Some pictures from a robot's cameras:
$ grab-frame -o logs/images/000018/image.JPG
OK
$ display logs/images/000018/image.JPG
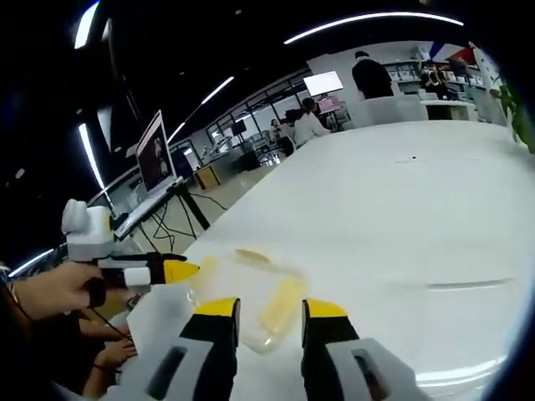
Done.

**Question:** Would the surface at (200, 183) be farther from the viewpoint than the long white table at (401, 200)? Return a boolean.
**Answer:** true

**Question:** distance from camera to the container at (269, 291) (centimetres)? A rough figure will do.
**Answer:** 20 cm

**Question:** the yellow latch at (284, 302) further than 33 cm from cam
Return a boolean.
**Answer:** false

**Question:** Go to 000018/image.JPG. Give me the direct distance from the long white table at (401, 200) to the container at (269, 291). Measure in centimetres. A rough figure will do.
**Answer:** 24 cm

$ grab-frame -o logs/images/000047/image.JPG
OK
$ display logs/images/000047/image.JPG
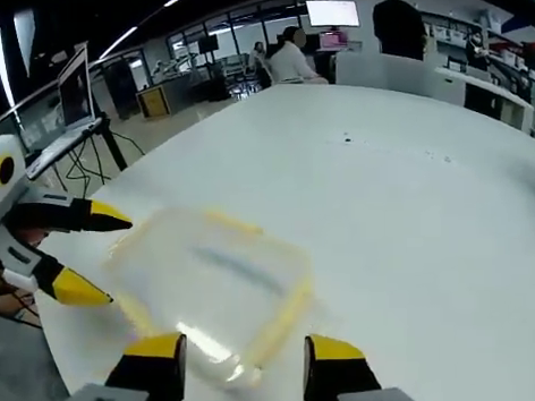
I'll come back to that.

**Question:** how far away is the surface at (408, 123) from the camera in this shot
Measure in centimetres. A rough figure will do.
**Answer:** 48 cm

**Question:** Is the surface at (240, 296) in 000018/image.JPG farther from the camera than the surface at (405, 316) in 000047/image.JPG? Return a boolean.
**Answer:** true

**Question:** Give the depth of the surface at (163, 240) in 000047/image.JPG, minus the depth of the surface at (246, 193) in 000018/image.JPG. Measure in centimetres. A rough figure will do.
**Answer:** -27 cm

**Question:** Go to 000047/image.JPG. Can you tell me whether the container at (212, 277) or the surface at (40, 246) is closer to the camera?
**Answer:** the container at (212, 277)

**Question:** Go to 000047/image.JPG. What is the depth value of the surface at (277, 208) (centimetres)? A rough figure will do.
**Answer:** 32 cm

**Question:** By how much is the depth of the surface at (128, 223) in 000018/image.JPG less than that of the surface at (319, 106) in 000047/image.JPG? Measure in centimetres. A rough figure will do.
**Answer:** 28 cm

